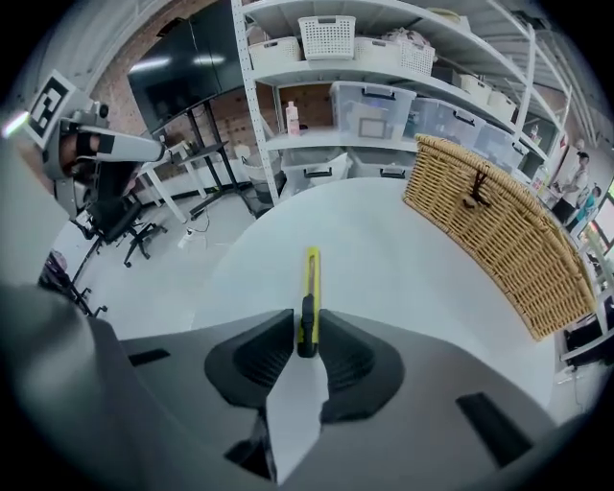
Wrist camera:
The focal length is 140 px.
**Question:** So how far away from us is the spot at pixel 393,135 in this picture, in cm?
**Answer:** 64 centimetres from the camera.

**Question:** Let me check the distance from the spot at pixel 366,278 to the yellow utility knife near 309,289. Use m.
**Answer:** ~0.06 metres

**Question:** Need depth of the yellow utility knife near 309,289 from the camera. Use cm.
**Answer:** 12 centimetres, roughly.

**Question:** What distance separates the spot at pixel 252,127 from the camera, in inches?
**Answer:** Depth: 46 inches.

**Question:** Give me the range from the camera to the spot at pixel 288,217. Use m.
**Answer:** Its depth is about 0.20 metres.

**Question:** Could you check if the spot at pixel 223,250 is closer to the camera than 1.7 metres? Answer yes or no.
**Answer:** Yes.

